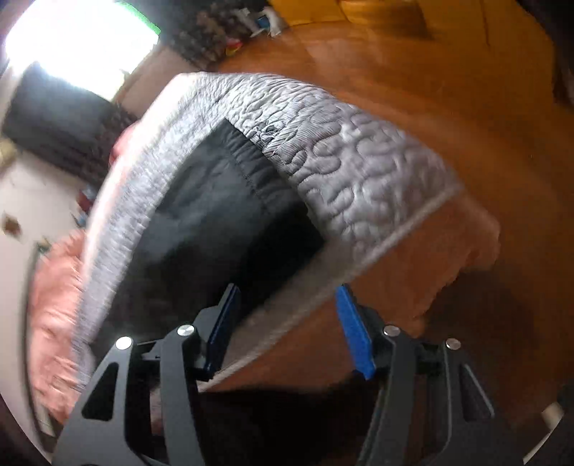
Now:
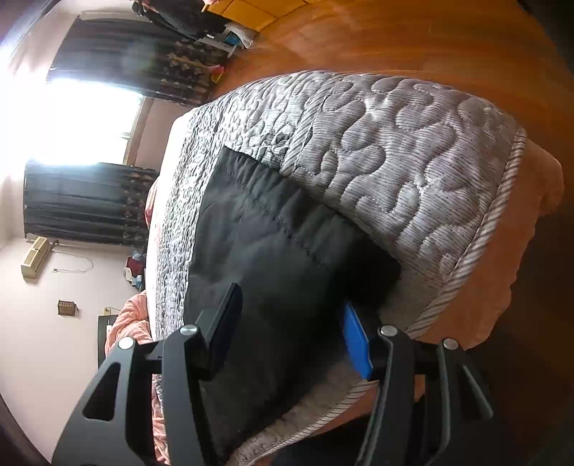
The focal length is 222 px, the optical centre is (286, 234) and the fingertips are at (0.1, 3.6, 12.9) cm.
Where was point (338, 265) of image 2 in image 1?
[279, 214]
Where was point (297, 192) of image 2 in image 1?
[269, 167]
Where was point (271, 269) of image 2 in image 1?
[230, 211]
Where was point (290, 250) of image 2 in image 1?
[250, 198]
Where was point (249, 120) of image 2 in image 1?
[250, 106]
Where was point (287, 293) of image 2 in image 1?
[235, 228]
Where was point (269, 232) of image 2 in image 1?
[238, 186]
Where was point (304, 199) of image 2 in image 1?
[272, 172]
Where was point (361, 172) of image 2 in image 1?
[319, 172]
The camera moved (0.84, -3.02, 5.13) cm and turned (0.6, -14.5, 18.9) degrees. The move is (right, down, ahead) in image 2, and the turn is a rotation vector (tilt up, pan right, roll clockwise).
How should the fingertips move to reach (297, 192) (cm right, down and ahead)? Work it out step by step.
Same point in image 1: (269, 167)
Lens distortion: small
Corrected for the turn = (269, 167) rotated by (-0.6, 14.5, -18.9) degrees = (304, 169)
Disparity in y = 169 - 192 = -23 px
Pixels from centre = 169 - 234 = -65 px
Depth = (focal length * move down - pixels from centre * move ahead) / disparity = (222 * (-3.02) - (-65) * 5.13) / (-23) = (-670.44 - (-333.45)) / (-23) = -336.99 / (-23) = 14.7 cm
Right of the camera = (x - centre x) * depth / focal length = (297 - 286) * 14.7 / 222 = 0.7 cm
Down from the camera = (y - centre y) * depth / focal length = (192 - 234) * 14.7 / 222 = -2.8 cm
From the fingertips = (right, down, depth) - fingertips = (0.7, -2.8, 14.7) - (0.1, 3.6, 12.9) = (0.6, -6.4, 1.8) cm
Is that point where the fingertips would close? no
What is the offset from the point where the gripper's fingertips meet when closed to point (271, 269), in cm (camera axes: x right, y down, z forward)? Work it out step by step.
Same point in image 1: (230, 211)
Lens distortion: small
Corrected for the turn = (230, 211) rotated by (-0.6, 14.5, -18.9) degrees = (283, 224)
Disparity in y = 224 - 269 = -45 px
Pixels from centre = 224 - 234 = -10 px
Depth = (focal length * move down - pixels from centre * move ahead) / disparity = (222 * (-3.02) - (-10) * 5.13) / (-45) = (-670.44 - (-51.3)) / (-45) = -619.14 / (-45) = 13.8 cm
Right of the camera = (x - centre x) * depth / focal length = (271 - 286) * 13.8 / 222 = -0.9 cm
Down from the camera = (y - centre y) * depth / focal length = (269 - 234) * 13.8 / 222 = 2.2 cm
From the fingertips = (right, down, depth) - fingertips = (-0.9, 2.2, 13.8) - (0.1, 3.6, 12.9) = (-1.0, -1.4, 0.9) cm
Is that point where the fingertips would close? maybe
